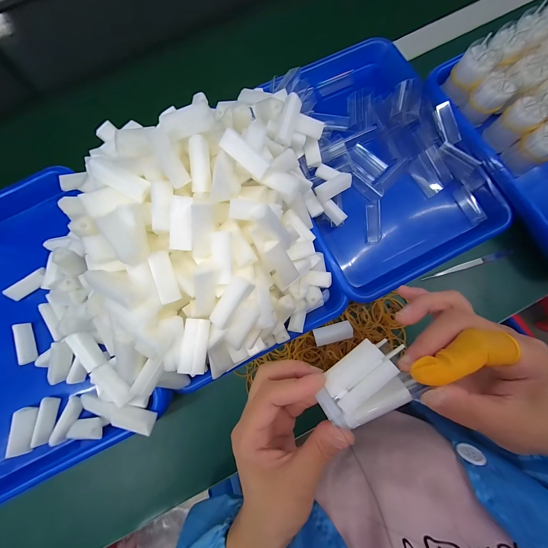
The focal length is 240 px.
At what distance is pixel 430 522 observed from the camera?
0.182 metres

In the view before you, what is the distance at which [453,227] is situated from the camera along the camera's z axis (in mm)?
347

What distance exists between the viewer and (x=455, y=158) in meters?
0.334

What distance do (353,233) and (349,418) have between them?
240 millimetres

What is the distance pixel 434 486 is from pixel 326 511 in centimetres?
9.0

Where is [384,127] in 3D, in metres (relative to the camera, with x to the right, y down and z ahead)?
(0.159, -0.212, 0.353)

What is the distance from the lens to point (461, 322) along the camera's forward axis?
0.157 meters

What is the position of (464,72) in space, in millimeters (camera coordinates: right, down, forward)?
(244, -258, 313)

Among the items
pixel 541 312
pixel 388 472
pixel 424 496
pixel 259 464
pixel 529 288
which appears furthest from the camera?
pixel 541 312

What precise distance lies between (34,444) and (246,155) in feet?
1.211

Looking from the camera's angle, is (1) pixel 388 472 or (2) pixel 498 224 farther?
(2) pixel 498 224

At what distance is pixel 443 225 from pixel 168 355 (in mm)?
388

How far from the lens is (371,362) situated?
0.165 meters

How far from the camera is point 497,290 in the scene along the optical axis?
1.210 feet

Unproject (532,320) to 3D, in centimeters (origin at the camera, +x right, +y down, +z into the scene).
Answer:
(109.3, 19.6, 103.5)

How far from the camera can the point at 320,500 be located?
212 millimetres

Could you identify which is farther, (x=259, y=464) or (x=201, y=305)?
(x=201, y=305)

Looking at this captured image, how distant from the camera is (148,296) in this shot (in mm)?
202

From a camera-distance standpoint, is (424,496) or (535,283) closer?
(424,496)

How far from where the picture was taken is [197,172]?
0.705 feet

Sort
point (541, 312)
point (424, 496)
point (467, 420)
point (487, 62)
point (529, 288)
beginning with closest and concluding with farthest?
point (467, 420), point (424, 496), point (487, 62), point (529, 288), point (541, 312)

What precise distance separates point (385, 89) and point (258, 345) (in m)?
0.411

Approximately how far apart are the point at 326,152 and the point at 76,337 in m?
0.381
